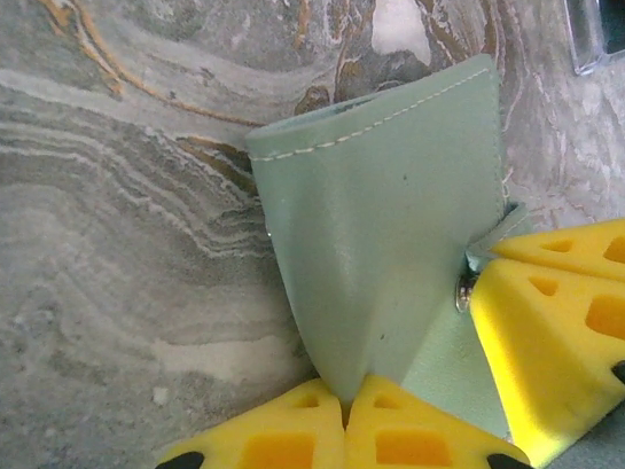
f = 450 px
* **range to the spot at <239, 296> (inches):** 3
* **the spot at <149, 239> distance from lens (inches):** 3
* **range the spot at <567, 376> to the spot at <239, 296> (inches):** 2
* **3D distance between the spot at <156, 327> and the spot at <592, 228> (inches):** 4
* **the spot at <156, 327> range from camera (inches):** 3
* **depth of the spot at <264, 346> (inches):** 3
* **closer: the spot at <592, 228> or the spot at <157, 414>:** spot at <157, 414>
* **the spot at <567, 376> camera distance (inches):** 3
